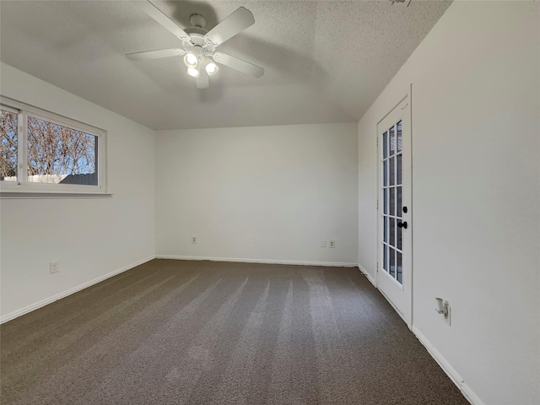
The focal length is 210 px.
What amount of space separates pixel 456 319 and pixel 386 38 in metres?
1.95

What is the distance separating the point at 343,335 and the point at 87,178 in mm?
3353

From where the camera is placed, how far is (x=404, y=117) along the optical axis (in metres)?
1.85

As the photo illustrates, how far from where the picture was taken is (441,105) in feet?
4.48

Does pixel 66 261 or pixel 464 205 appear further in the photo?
pixel 66 261

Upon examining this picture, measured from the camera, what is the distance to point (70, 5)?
132cm

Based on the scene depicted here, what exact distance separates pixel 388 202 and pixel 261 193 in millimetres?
1916

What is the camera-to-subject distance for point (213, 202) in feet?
12.0

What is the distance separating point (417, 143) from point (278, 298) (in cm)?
194

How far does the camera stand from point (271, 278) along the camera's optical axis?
285cm

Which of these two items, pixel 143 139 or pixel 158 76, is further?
pixel 143 139

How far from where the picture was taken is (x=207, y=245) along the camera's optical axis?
367cm

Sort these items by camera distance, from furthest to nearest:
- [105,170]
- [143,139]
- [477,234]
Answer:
1. [143,139]
2. [105,170]
3. [477,234]

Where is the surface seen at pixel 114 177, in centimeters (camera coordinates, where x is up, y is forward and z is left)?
(35, 298, 221)

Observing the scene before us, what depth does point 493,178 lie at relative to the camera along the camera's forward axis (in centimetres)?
101

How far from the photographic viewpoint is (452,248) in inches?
50.4

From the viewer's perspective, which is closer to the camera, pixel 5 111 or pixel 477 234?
pixel 477 234

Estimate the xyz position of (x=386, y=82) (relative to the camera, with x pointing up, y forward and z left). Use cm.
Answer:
(123, 214, -118)

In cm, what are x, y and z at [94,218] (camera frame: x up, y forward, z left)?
(-20, 269, 225)

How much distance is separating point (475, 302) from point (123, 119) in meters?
4.21

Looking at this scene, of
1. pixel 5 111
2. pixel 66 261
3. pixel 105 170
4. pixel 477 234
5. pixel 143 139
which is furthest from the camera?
pixel 143 139

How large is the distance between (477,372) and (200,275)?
277 centimetres

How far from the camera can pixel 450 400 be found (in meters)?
1.13
